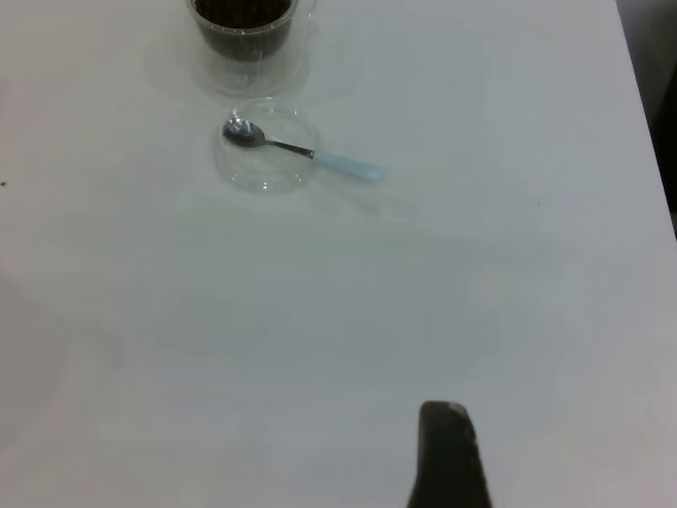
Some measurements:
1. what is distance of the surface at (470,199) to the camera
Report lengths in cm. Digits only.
56.1
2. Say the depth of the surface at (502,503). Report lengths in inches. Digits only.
17.6
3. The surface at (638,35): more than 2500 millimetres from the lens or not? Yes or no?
No
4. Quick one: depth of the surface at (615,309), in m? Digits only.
0.518
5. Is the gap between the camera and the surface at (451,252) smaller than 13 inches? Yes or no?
No
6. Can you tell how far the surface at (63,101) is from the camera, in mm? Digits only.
590
